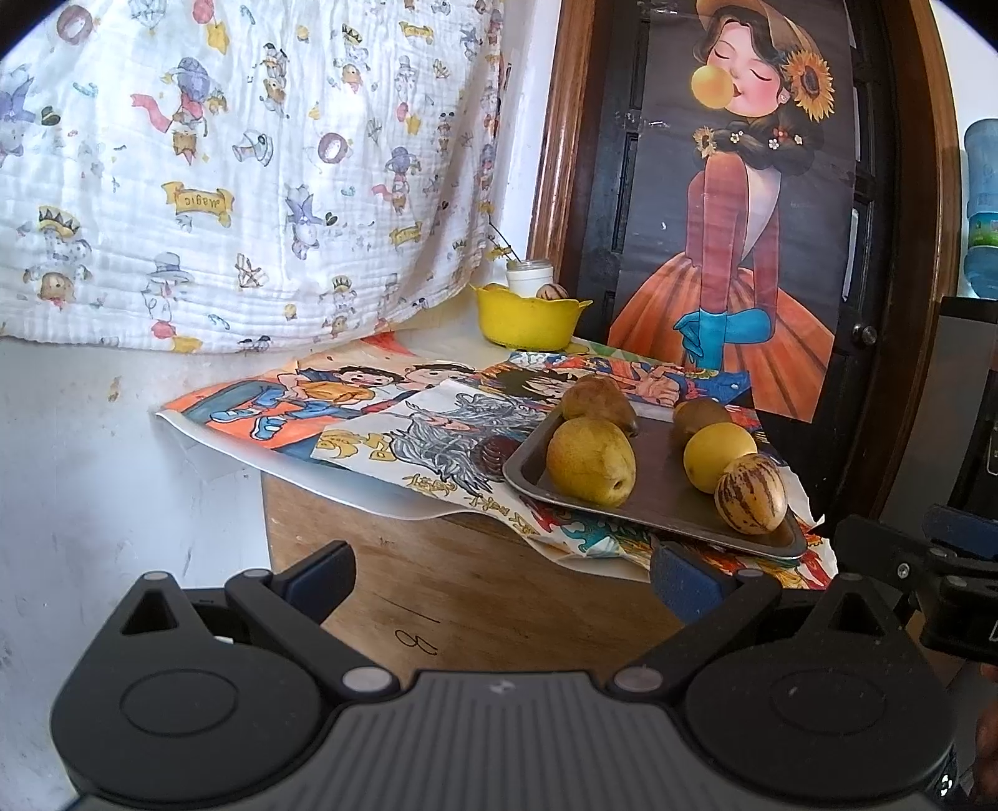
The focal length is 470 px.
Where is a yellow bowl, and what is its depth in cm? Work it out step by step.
Location: (535, 325)
Endpoints: (479, 312), (574, 328)
Size in the image = sqrt((574 - 479)^2 + (328 - 312)^2) = 96 px
Actual size: about 16.4 cm
Depth = focal length * actual size / size in the image = 470 * 16.4 / 96 = 80.3 cm
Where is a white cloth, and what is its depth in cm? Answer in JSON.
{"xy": [254, 176], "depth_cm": 30.3}
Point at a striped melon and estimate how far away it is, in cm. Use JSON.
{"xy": [750, 496], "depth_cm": 25.3}
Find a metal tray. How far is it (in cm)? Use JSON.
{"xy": [663, 500], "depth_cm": 30.6}
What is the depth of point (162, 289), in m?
0.267
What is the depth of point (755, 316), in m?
0.994
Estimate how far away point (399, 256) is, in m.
0.533
